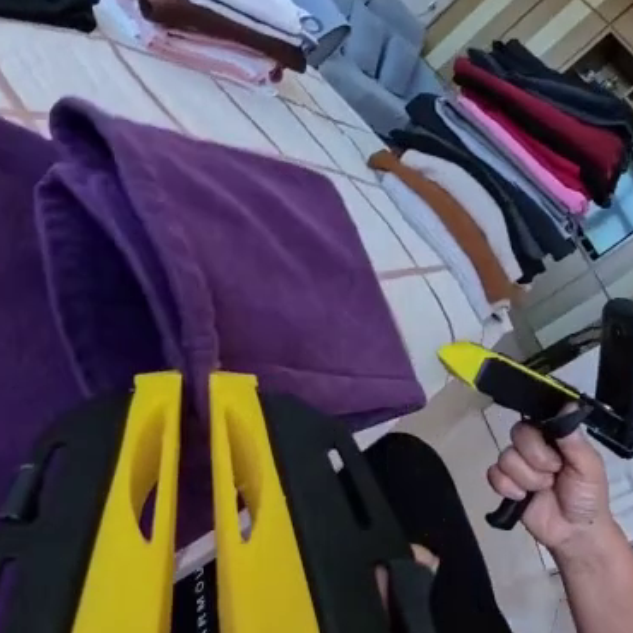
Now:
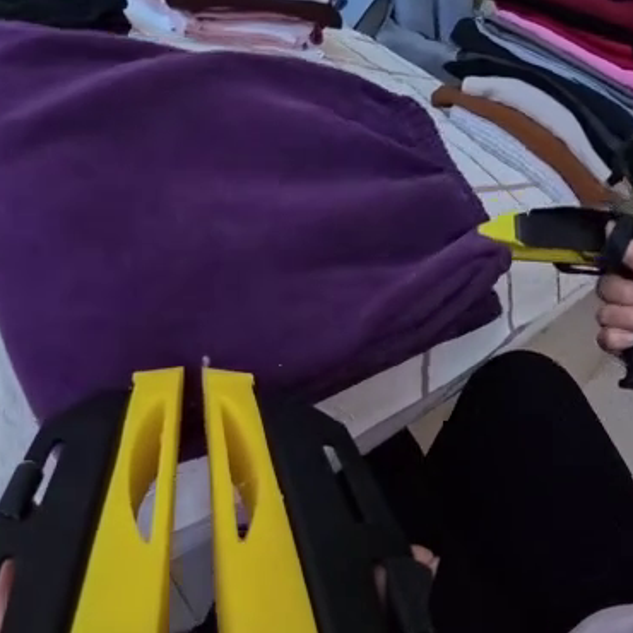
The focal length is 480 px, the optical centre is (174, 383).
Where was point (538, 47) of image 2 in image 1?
[488, 142]
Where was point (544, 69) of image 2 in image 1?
[488, 164]
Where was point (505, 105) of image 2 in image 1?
[439, 186]
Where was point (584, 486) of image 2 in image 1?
[444, 578]
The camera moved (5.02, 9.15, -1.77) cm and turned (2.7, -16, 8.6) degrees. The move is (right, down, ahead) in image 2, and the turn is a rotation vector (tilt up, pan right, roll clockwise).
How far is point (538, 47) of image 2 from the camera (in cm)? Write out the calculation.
Same point in image 1: (488, 142)
Lens distortion: too large to triangulate
Depth: about 63.2 cm
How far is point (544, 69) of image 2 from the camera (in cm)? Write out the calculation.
Same point in image 1: (488, 164)
Lens distortion: too large to triangulate
Depth: about 65.1 cm
